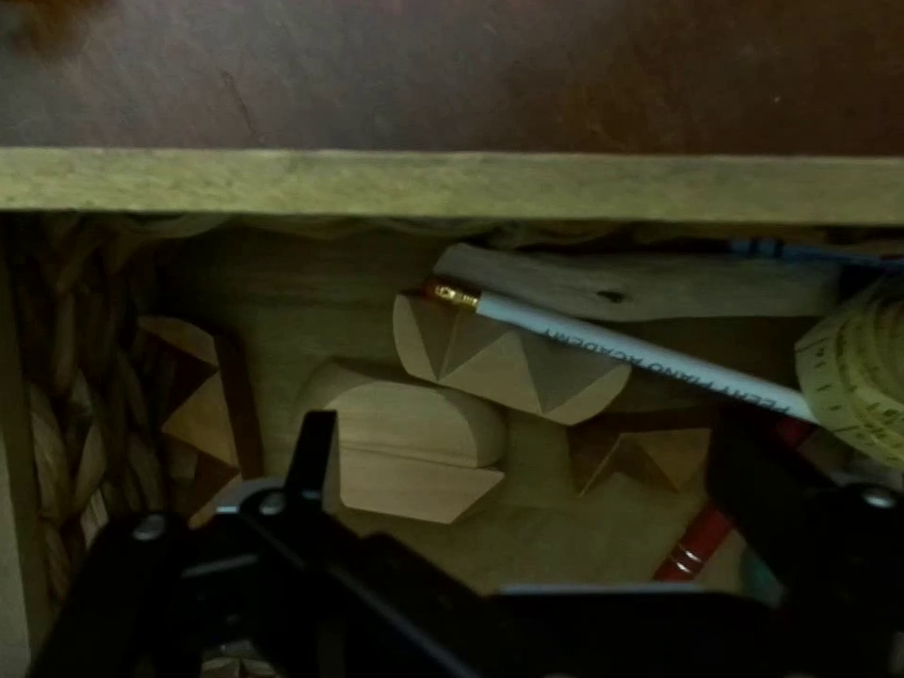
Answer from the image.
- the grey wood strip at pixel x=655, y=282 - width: 20 millimetres.
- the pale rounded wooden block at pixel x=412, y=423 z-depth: 217 millimetres.
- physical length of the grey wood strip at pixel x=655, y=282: 110 millimetres.
